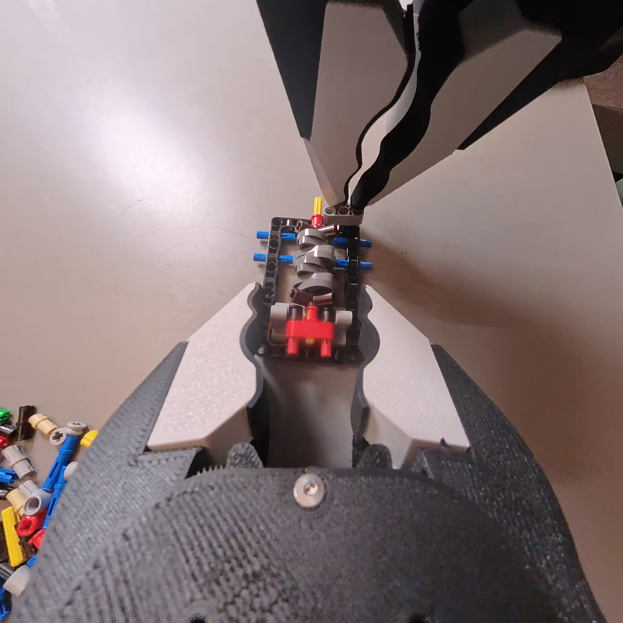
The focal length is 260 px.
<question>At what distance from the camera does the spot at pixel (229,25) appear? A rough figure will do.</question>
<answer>~23 cm.</answer>
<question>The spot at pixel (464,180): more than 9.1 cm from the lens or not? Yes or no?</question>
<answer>Yes.</answer>
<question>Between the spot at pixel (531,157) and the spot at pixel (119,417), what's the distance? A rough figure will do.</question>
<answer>~29 cm.</answer>
